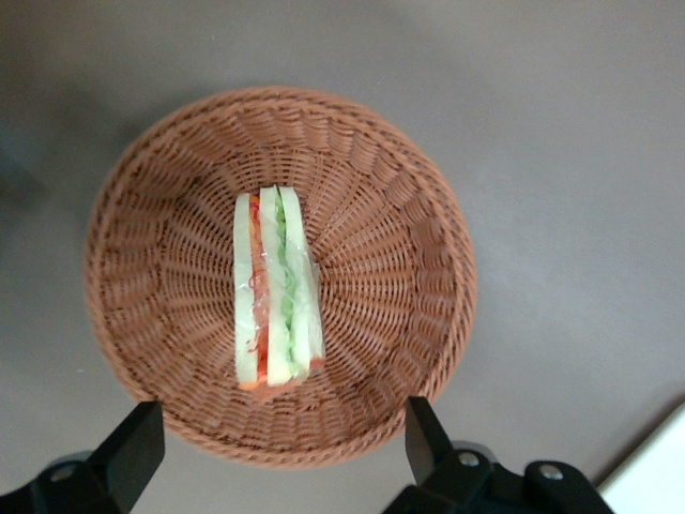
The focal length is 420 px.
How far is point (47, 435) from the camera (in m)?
0.39
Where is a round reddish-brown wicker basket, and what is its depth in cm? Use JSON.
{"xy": [383, 222], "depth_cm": 33.4}
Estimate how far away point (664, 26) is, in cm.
31.7
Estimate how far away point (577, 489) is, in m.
0.09
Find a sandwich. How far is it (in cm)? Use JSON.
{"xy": [279, 334], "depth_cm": 24.9}
